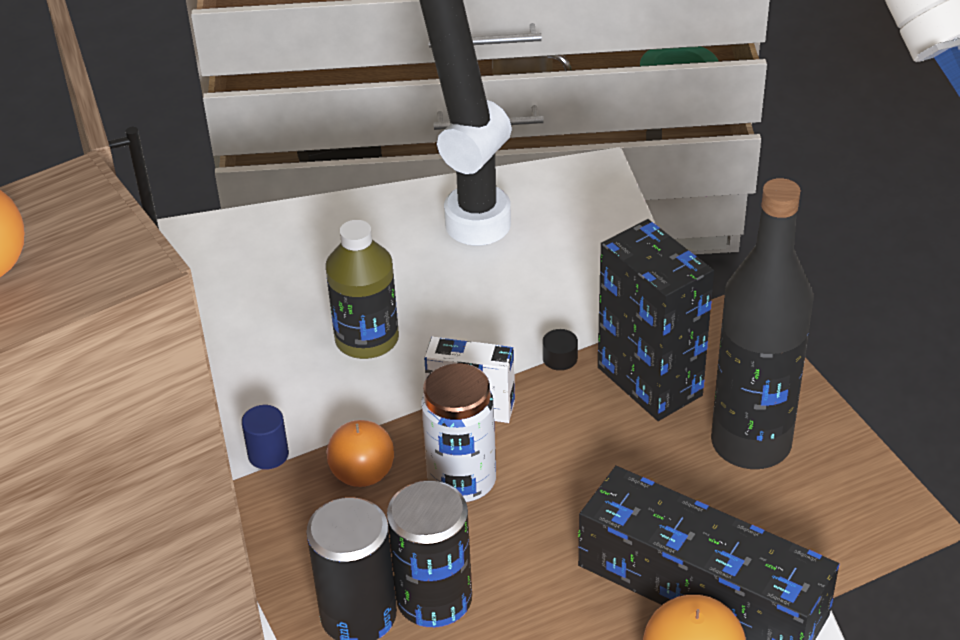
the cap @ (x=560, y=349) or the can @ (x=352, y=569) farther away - the cap
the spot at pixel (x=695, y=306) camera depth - 1.51 m
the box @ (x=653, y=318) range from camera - 1.51 m
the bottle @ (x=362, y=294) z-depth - 1.60 m
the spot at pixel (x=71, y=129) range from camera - 3.09 m
